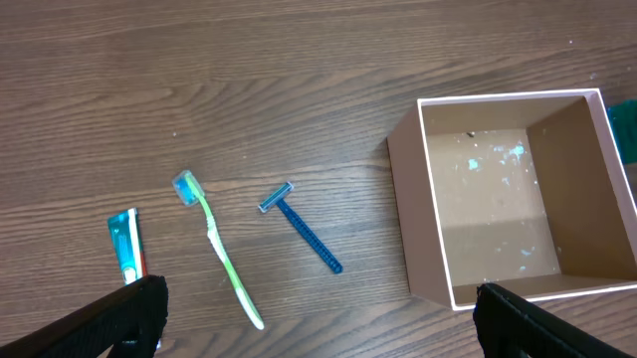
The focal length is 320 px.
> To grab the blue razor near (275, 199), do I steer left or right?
Left.
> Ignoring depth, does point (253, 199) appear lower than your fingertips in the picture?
No.
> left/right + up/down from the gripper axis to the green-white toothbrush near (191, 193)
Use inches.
Left 5.5 in, down 3.8 in.
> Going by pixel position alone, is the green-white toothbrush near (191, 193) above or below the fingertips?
Above.
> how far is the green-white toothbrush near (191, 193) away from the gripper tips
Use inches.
11.6 in.
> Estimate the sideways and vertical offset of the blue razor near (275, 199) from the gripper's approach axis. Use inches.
Left 1.9 in, down 4.1 in.
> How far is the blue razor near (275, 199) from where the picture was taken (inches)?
14.0 in.
